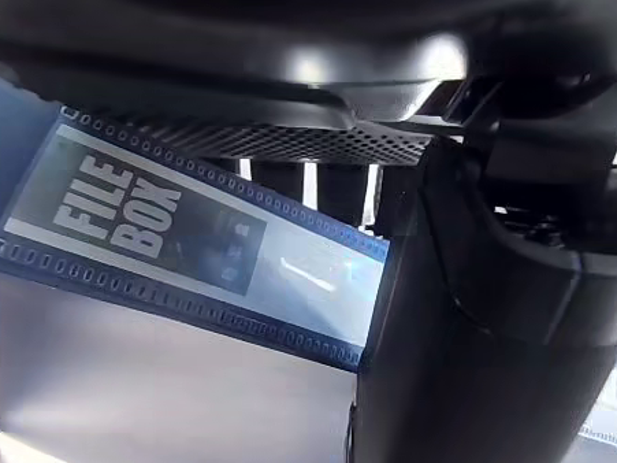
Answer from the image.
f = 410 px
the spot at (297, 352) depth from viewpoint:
86 mm
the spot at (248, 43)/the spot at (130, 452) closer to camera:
The spot at (248, 43)
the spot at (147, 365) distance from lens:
101 mm
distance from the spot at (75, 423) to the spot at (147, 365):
68 mm
